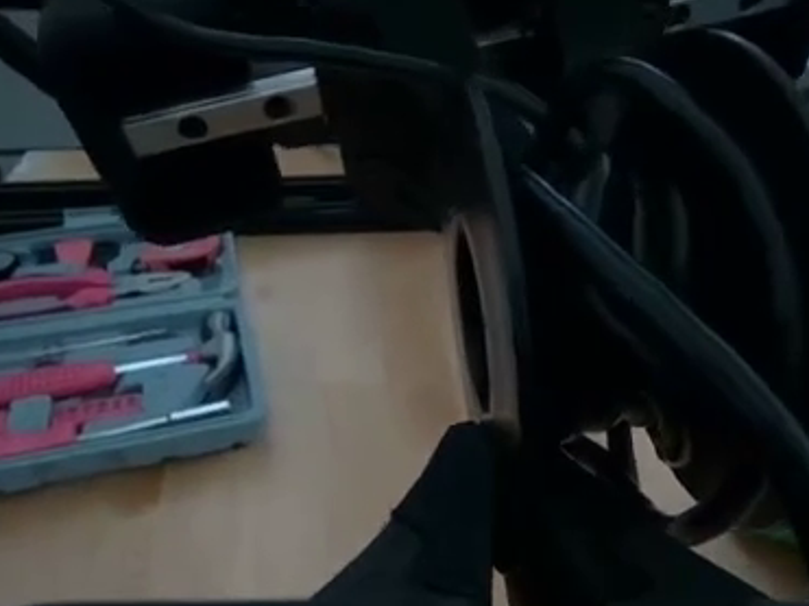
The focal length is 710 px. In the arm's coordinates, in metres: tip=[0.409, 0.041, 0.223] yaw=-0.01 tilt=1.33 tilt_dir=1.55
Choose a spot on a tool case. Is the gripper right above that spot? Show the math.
Tool case: at (59, 393)
Where the gripper would land: (496, 453)
Offset right in the picture ≈ -0.219 m
Offset up in the picture ≈ 0.241 m
Picture right, in the arm's axes = (cos(yaw), sin(yaw)) = (cos(-0.01), sin(-0.01)) = (1.000, -0.010)
Picture up, in the arm's axes = (-sin(yaw), cos(yaw)) = (0.010, 1.000)
Move = offset right · picture right + offset up · picture up = -0.219 · (1.000, -0.010) + 0.241 · (0.010, 1.000) = (-0.217, 0.243) m
Goal = tip + move = (0.409, 0.041) + (-0.217, 0.243) = (0.192, 0.284) m
Length of the move = √((-0.217)² + 0.243²) = 0.326 m
Lined up (within 0.02 m)? 0.326 ≥ 0.02, so no
